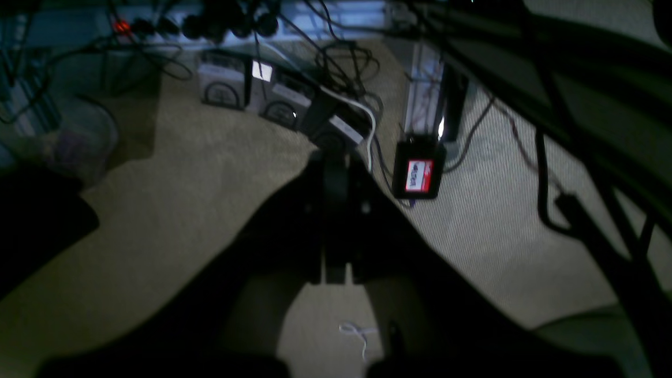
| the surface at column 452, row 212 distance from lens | 88.2 cm |
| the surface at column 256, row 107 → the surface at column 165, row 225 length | 46.9 cm |
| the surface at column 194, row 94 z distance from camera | 66.2 cm |
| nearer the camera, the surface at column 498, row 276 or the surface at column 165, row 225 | the surface at column 165, row 225 |
